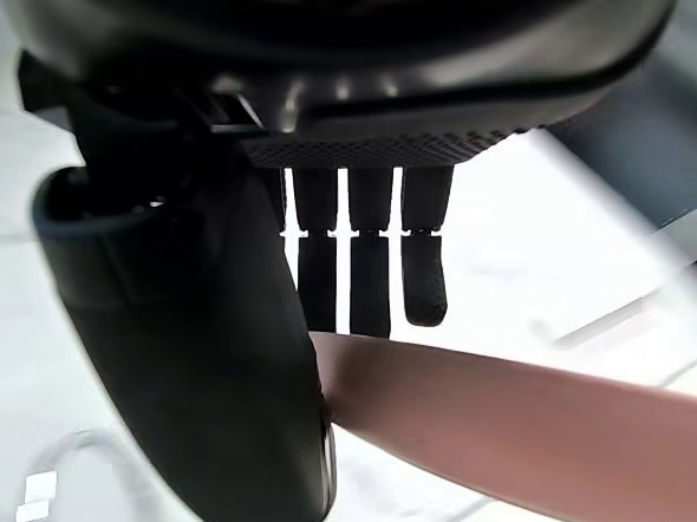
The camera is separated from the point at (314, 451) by 7.5 cm.
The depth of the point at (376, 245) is 14.1 cm.
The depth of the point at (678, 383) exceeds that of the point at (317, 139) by 52.7 cm.
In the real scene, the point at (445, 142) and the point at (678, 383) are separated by 77.6 cm, point to point.
